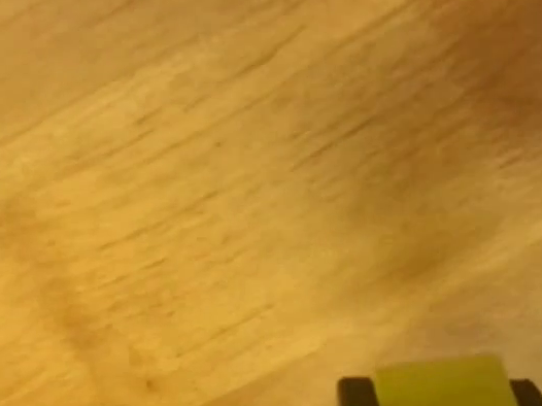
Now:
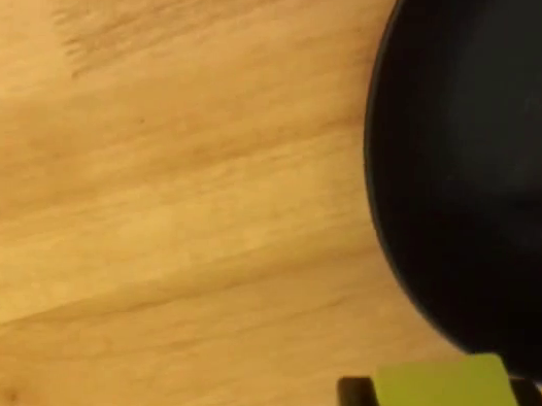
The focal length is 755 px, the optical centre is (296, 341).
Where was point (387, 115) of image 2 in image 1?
out of view
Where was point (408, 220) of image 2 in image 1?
out of view
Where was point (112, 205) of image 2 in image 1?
out of view
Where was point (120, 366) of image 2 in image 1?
out of view
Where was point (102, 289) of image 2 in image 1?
out of view
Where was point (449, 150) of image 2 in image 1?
out of view
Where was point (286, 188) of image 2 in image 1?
out of view
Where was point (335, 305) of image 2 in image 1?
out of view
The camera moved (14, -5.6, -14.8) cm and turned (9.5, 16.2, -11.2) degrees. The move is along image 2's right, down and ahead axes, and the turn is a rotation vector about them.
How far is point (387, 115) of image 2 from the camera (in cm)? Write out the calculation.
In image 1: out of view, so can't triangulate
Depth by eye ~ 24.1 cm
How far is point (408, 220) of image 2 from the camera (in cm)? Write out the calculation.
In image 1: out of view, so can't triangulate
Depth by eye ~ 25.8 cm
